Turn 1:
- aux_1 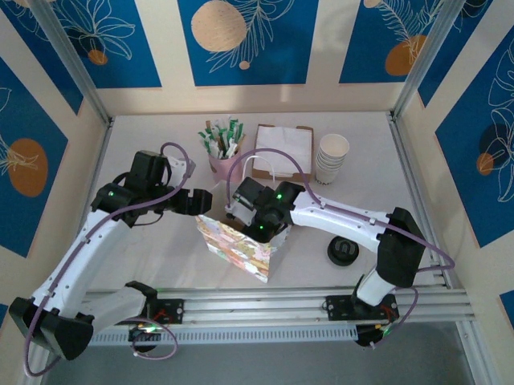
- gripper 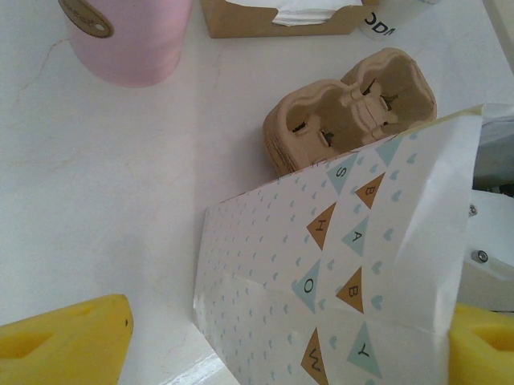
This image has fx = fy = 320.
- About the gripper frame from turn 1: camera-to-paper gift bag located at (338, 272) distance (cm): 9.9
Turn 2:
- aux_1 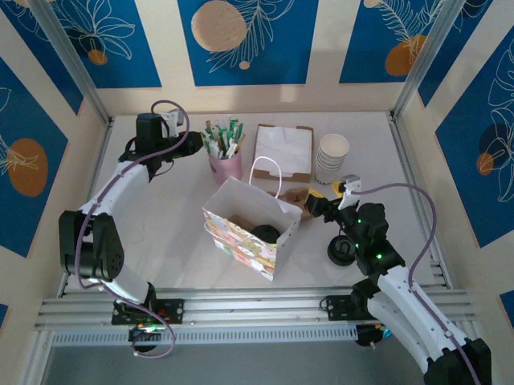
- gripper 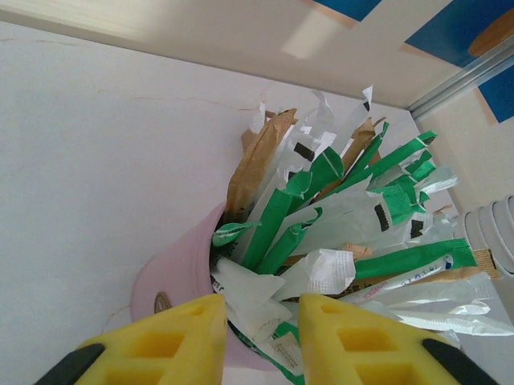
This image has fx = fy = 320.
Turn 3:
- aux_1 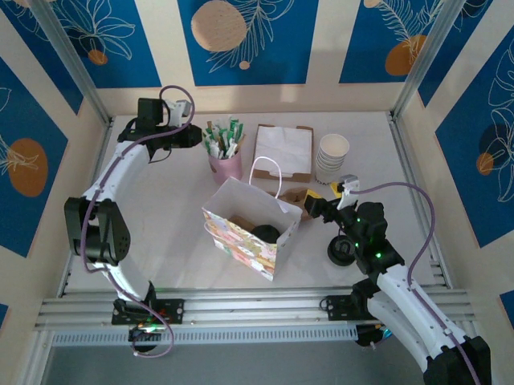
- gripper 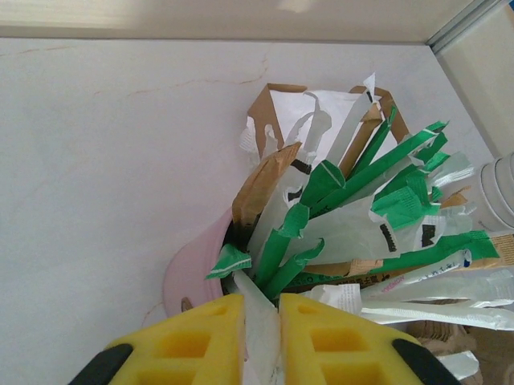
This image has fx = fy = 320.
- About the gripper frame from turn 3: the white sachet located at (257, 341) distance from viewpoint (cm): 10.3
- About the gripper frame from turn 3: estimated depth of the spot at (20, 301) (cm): 23.8
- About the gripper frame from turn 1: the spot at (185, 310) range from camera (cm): 29.6
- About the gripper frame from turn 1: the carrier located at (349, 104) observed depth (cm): 32.4
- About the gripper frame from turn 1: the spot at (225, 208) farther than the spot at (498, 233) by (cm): 11.6
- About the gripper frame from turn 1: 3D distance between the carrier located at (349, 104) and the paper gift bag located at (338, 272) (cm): 26.2
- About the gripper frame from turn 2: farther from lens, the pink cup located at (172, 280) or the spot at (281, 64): spot at (281, 64)
